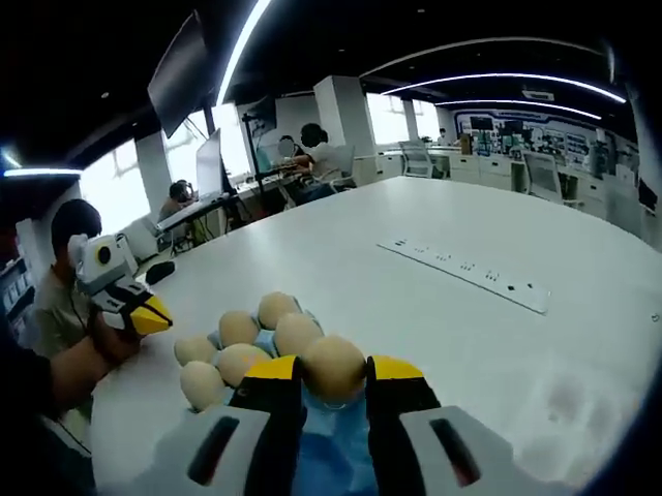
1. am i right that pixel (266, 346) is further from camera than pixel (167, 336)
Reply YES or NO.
NO
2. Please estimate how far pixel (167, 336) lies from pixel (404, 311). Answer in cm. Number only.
33
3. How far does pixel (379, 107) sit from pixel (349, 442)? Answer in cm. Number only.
566
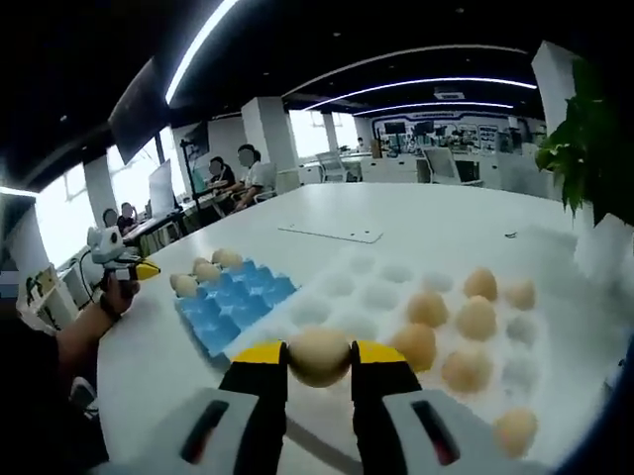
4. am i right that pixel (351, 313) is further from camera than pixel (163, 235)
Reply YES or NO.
NO
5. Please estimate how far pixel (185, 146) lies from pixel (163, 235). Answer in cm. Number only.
93
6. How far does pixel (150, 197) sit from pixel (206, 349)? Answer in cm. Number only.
110
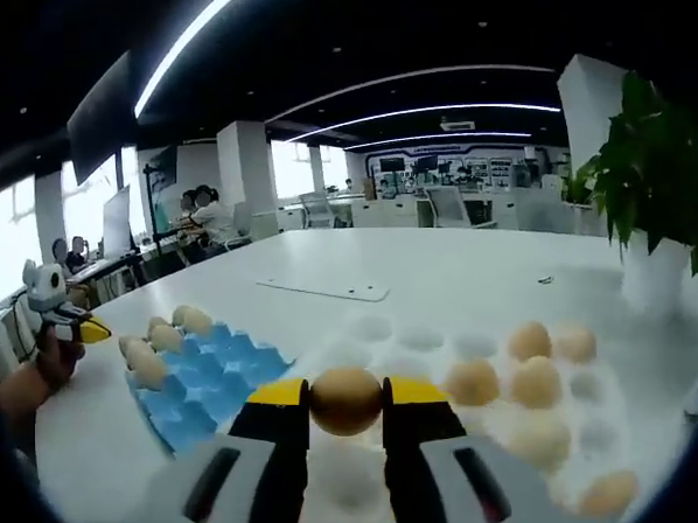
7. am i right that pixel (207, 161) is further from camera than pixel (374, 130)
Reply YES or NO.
NO
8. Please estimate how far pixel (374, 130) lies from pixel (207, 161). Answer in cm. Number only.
394
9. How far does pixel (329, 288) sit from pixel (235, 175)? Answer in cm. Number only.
431
